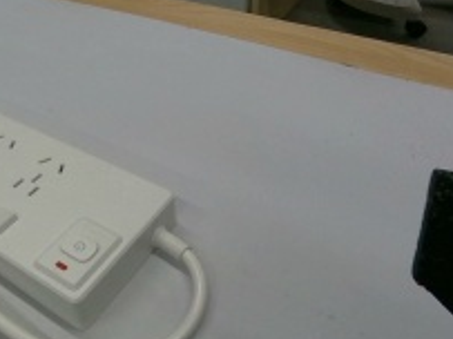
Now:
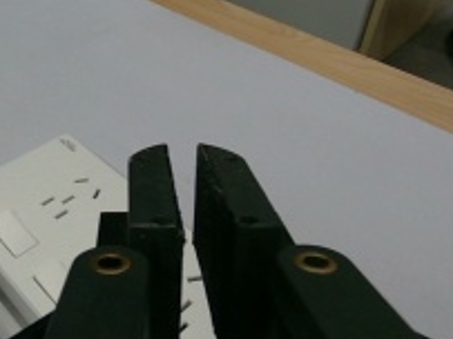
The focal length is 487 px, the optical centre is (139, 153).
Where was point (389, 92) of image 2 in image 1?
[221, 27]
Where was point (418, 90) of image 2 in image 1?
[244, 22]
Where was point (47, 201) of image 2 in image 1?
out of view
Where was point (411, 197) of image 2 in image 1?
[223, 90]
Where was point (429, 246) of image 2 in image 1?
[233, 119]
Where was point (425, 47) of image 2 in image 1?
[309, 10]
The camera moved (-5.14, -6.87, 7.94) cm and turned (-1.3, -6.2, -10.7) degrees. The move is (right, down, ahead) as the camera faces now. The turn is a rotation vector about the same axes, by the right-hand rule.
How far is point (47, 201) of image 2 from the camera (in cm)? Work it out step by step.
Same point in image 1: out of view, so can't triangulate
Depth ≈ 26.3 cm
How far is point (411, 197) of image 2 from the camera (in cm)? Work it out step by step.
Same point in image 1: (223, 90)
Lens distortion: small
Corrected for the turn = (223, 90) rotated by (1.3, 6.2, 10.7) degrees = (290, 99)
Shift in x = 290 - 411 = -121 px
Pixels from centre = 290 - 139 = 151 px
Depth = (focal length * move right - pixels from centre * move ahead) / shift = (487 * (-5.14) - 151 * 7.94) / (-121) = (-2503.18 - 1198.94) / (-121) = -3702.12 / (-121) = 30.6 cm
